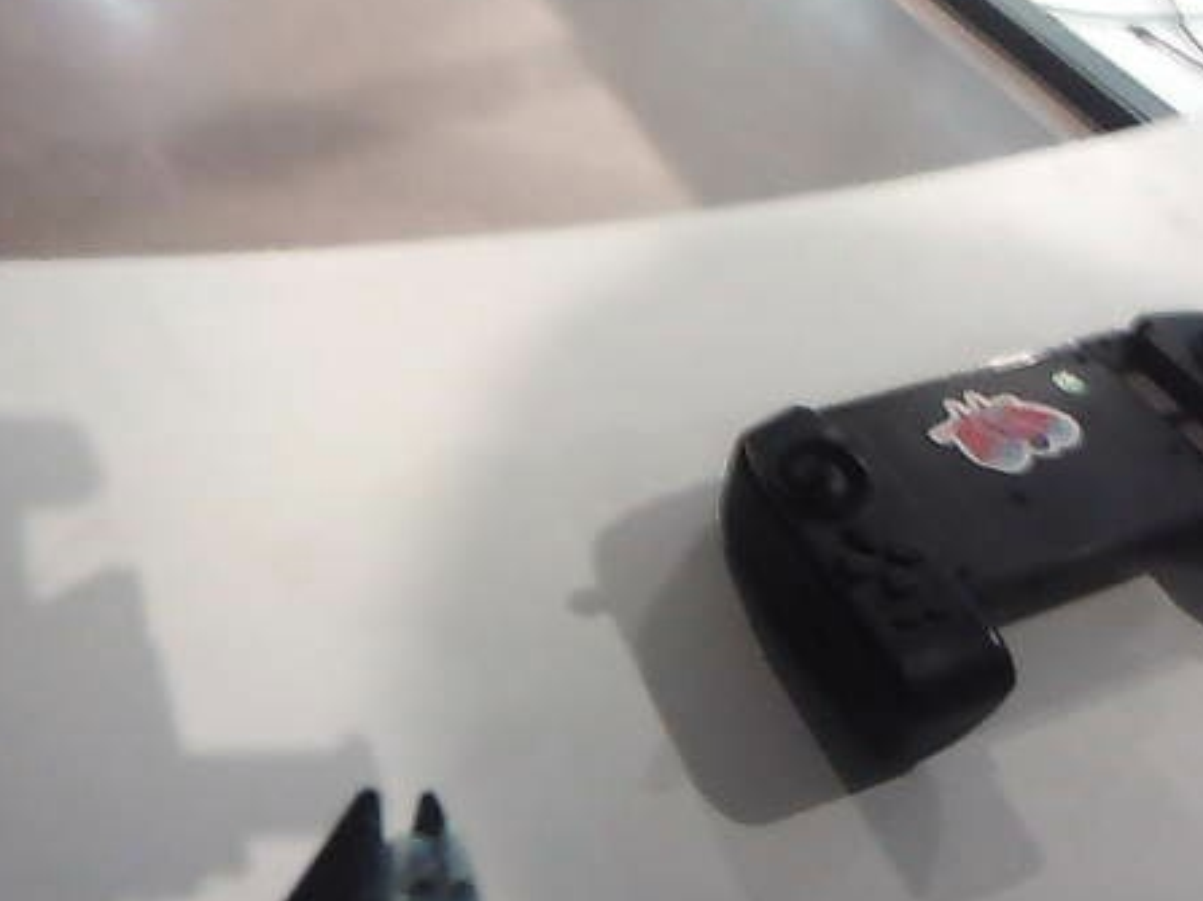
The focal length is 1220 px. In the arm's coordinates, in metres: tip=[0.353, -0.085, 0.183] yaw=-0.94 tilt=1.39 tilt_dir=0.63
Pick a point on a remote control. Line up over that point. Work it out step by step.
Remote control: pixel (1026, 509)
Where the gripper would land: below the image
Offset right in the image ≈ 0.170 m
Offset up in the image ≈ 0.215 m
Image right, in the arm's axes = (cos(yaw), sin(yaw)) = (cos(-0.94), sin(-0.94)) = (0.590, -0.808)
Image up, in the arm's axes = (-sin(yaw), cos(yaw)) = (0.808, 0.590)
Move = offset right · image right + offset up · image up = 0.170 · (0.590, -0.808) + 0.215 · (0.808, 0.590) = (0.274, -0.011) m
Target = tip + move = (0.353, -0.085) + (0.274, -0.011) = (0.627, -0.096) m
Distance to move = √(0.274² + (-0.011)²) = 0.274 m
Lined up before the move (within 0.02 m)? 0.274 ≥ 0.02, so no
